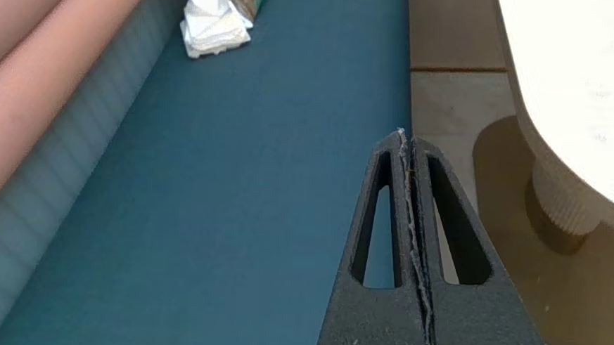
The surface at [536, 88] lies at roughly 0.373 metres from the camera.
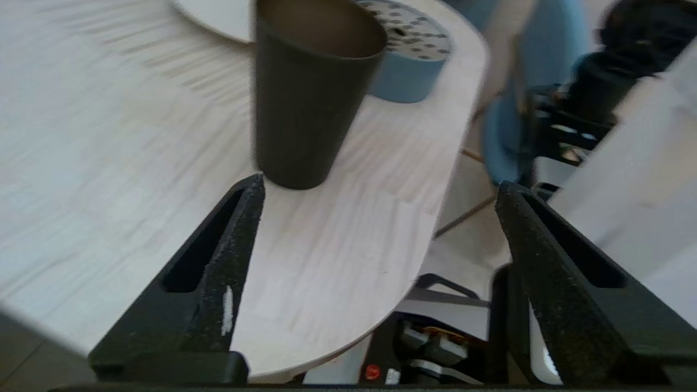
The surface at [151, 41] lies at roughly 0.344 metres from the camera.
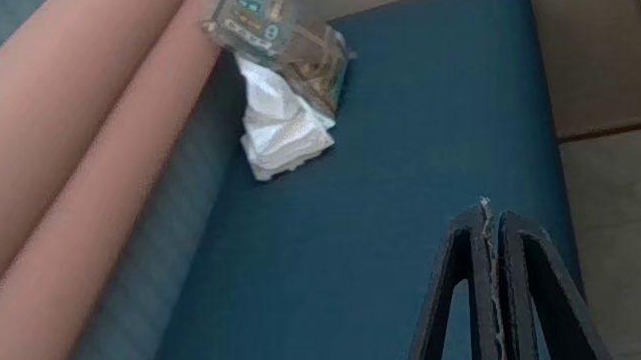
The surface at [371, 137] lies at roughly 1.105 metres from the camera.
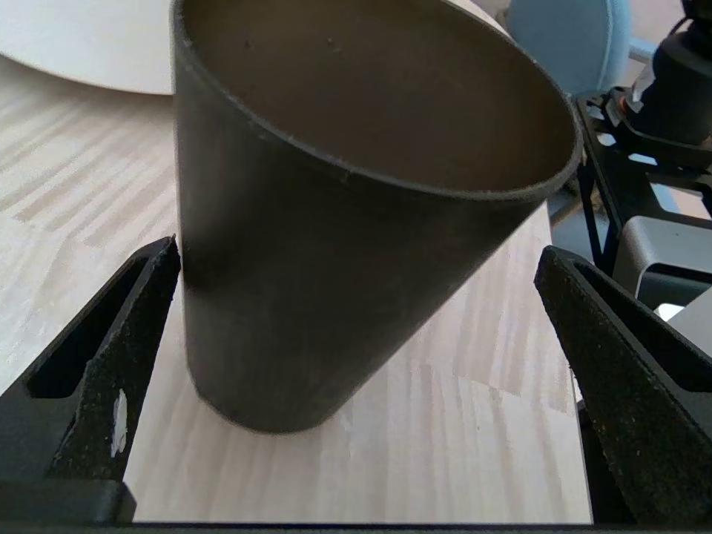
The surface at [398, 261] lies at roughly 0.086 metres from the camera.
